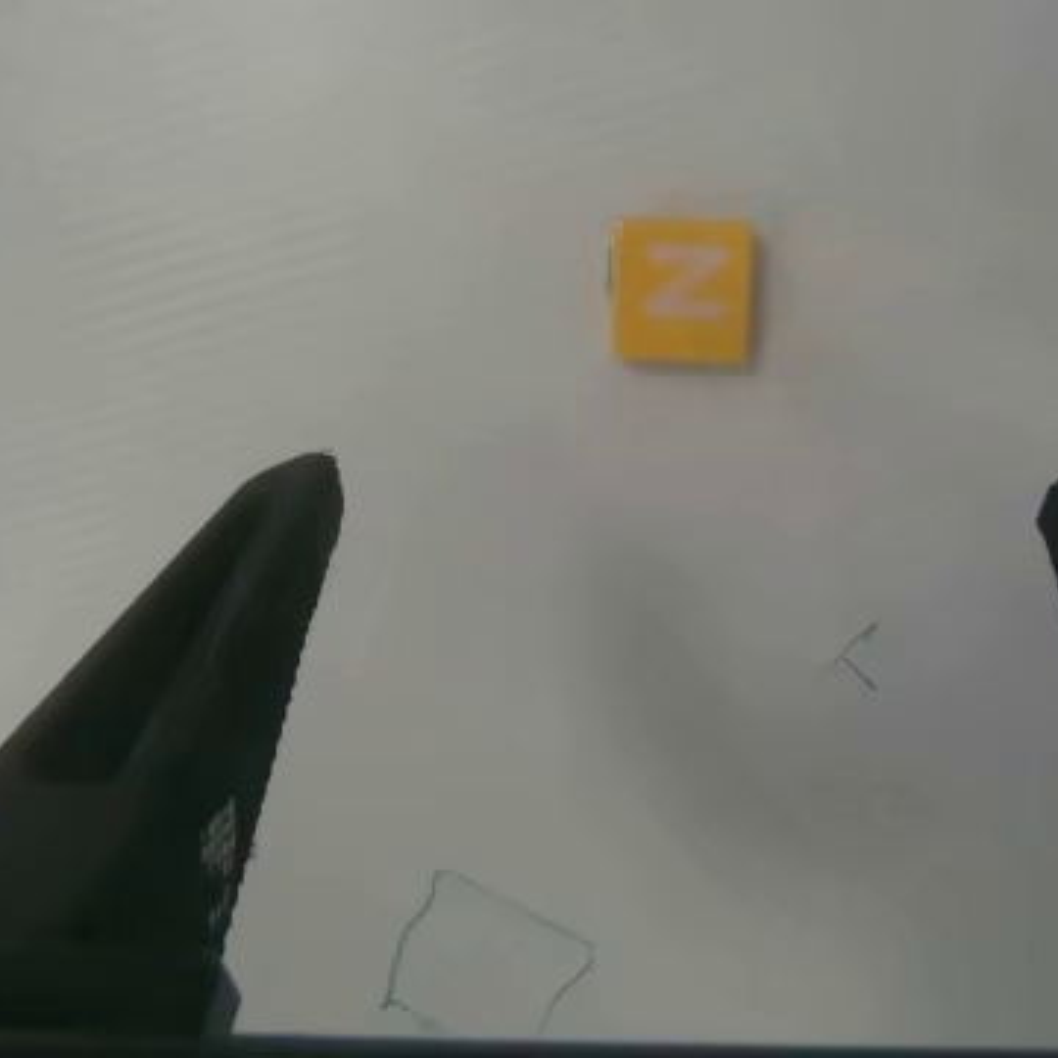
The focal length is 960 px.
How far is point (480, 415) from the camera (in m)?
0.227
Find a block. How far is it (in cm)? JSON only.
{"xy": [677, 254], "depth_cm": 20.2}
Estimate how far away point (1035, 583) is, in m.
0.235
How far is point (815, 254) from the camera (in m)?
0.216
